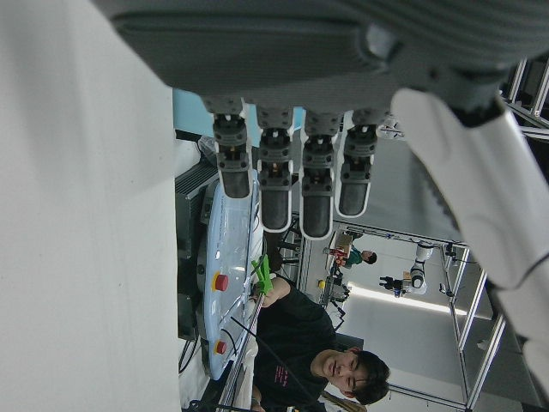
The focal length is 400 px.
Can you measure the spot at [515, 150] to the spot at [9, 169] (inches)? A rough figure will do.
13 in
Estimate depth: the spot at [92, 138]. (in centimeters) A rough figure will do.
37 cm
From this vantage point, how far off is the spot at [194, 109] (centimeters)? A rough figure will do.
50 cm
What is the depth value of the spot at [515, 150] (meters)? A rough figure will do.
0.08 m
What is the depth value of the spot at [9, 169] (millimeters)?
297 mm
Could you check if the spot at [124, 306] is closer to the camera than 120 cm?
yes
